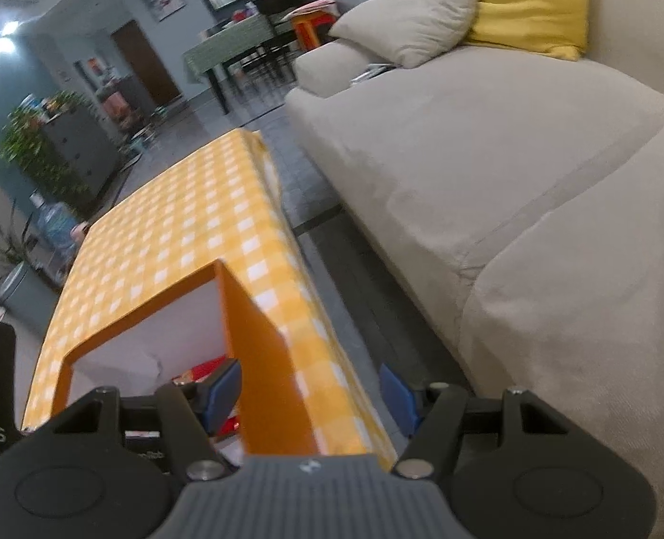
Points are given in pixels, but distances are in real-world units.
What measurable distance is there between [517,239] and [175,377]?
403 millimetres

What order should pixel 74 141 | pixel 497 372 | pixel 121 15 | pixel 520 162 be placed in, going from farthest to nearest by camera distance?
1. pixel 121 15
2. pixel 74 141
3. pixel 520 162
4. pixel 497 372

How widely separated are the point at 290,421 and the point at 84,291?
0.67m

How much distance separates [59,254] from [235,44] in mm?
2337

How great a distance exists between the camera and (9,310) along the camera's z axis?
50.73 inches

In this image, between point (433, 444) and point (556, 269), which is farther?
point (556, 269)

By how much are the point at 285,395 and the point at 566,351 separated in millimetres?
247

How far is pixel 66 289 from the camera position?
2.353ft

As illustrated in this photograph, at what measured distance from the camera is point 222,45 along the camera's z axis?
8.554ft

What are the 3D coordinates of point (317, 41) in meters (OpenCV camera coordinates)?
(-0.083, -1.778, 2.371)

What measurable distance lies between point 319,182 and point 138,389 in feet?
3.96

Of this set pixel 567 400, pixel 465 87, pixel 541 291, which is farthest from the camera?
pixel 465 87

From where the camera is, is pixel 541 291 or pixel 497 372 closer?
pixel 541 291

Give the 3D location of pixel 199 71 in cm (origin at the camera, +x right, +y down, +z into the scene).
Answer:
(-115.7, -179.8, 269.6)

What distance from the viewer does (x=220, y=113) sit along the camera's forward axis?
3.23 m

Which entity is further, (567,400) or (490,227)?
(490,227)

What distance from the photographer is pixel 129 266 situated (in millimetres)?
626

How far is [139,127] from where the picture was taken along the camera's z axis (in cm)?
442.4

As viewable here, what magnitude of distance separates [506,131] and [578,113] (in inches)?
5.67

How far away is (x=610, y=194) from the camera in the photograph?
318 mm

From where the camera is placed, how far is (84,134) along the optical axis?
2.83 meters

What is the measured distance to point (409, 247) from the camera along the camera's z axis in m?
0.50

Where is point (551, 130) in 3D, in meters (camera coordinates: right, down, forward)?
(0.327, -0.207, 0.426)
